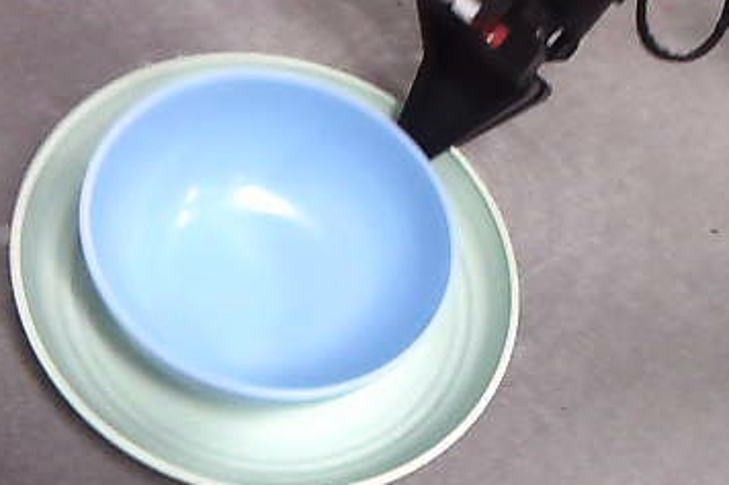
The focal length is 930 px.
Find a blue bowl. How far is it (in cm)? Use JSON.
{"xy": [271, 240], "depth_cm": 42.4}
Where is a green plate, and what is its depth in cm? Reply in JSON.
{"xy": [297, 451], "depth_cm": 37.7}
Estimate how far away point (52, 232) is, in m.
0.40
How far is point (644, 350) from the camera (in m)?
0.46
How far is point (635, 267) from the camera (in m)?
0.49
